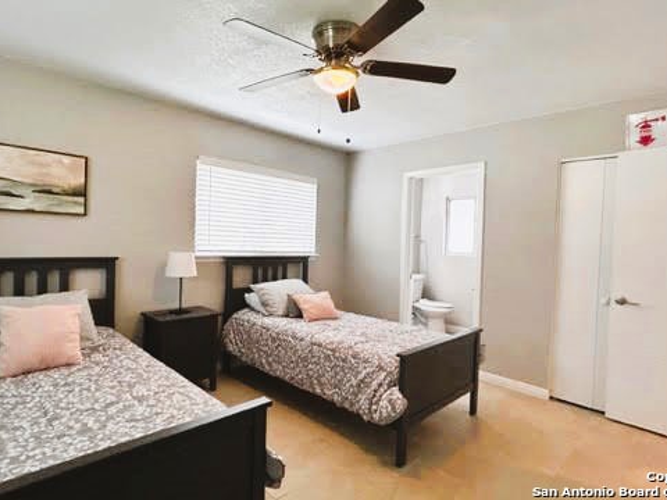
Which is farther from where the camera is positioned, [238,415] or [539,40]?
[539,40]

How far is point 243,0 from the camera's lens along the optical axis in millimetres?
1826

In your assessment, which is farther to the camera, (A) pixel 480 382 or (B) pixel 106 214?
(A) pixel 480 382

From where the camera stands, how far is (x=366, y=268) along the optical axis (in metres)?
4.83

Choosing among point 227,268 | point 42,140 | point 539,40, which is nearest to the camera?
point 539,40

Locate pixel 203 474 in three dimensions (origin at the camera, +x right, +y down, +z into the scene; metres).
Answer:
(-0.45, 0.78, 1.32)

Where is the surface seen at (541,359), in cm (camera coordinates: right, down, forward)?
(182, 96, 354)

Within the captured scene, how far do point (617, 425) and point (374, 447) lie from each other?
1946mm

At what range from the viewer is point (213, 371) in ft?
10.7

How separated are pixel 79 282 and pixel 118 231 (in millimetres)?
490

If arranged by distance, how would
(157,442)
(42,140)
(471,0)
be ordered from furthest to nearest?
(42,140), (471,0), (157,442)

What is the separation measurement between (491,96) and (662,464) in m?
2.73

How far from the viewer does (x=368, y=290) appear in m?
4.80

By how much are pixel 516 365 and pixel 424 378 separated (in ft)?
5.25

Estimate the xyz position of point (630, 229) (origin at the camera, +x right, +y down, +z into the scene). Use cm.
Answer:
(223, -15, 307)

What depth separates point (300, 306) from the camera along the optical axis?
11.5 ft

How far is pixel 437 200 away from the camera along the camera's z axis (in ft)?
19.2

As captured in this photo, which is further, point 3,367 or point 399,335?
point 399,335

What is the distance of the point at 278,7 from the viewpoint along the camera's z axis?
188 cm

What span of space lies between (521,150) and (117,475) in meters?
3.81

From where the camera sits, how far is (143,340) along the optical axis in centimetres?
317

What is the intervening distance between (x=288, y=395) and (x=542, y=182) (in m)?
2.92

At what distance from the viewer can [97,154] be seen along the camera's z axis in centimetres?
291
